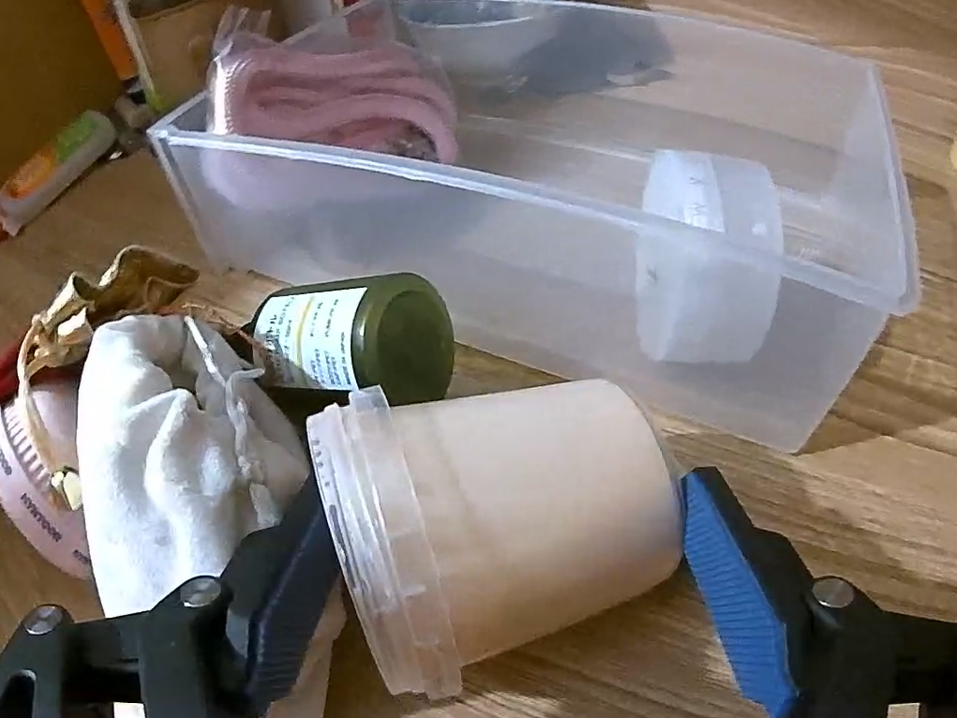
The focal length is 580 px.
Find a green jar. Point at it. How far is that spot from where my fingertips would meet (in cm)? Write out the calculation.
Where the fingertips would meet: at (519, 490), depth ~ 12.9 cm
Green jar: at (372, 337), depth ~ 14.4 cm
Ahead = object depth - fingertip depth = 14.4 - 12.9 = 1.5 cm
Right of the fingertips ~ -3.7 cm
Down from the fingertips ~ -3.5 cm
Distance = sqrt(ahead**2 + right**2 + down**2) = sqrt(1.5**2 + (-3.7)**2 + (-3.5)**2) = 5.3 cm
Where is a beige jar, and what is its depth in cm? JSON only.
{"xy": [522, 516], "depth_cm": 9.7}
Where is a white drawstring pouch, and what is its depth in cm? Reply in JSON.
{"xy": [166, 441], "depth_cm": 9.6}
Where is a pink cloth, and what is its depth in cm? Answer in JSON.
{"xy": [335, 103], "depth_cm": 22.9}
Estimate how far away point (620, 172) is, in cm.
27.0
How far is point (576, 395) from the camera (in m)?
0.12
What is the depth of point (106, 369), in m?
0.10
